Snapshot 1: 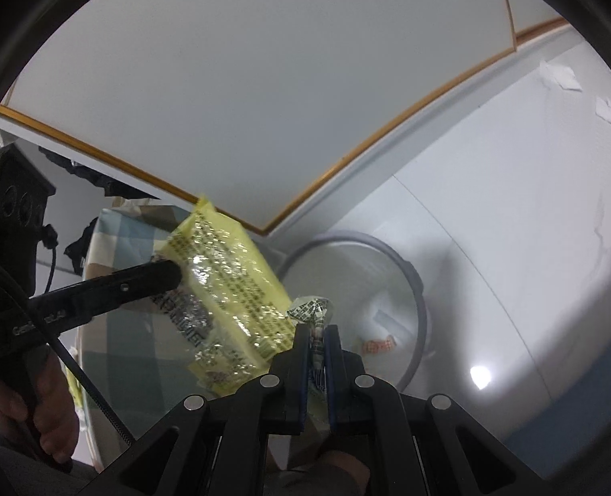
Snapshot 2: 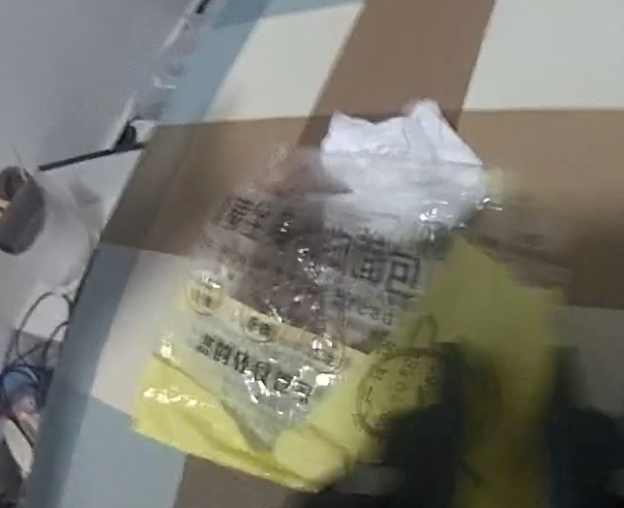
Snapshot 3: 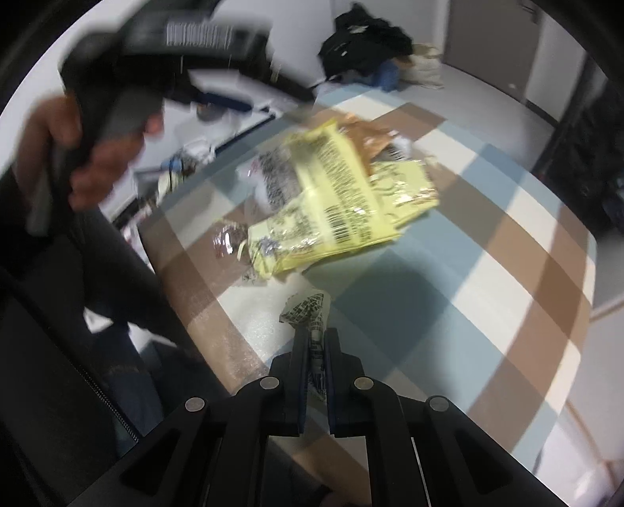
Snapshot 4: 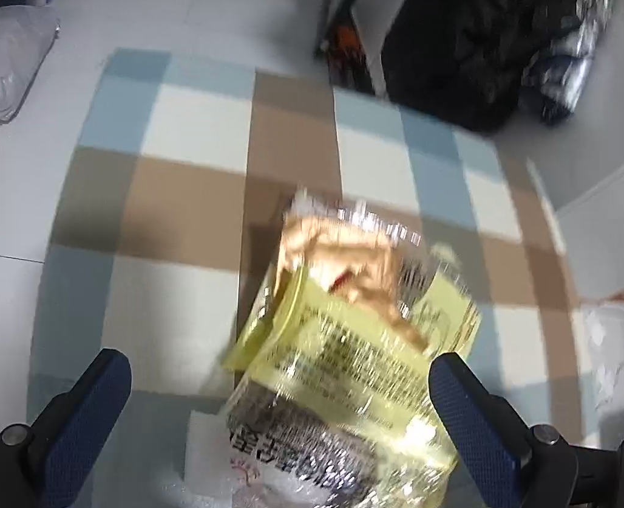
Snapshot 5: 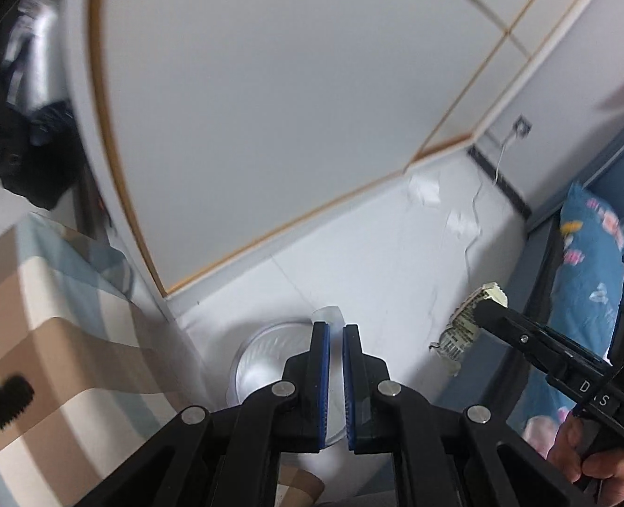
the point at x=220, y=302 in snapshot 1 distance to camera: 14.1 cm
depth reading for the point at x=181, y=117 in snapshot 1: 25.4 cm
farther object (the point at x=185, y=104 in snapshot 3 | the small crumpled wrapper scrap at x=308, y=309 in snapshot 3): the point at x=185, y=104 in snapshot 3
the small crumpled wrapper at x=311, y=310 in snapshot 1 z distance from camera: 13.0 cm
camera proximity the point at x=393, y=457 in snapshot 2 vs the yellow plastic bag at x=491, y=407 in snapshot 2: the point at x=393, y=457 in snapshot 2
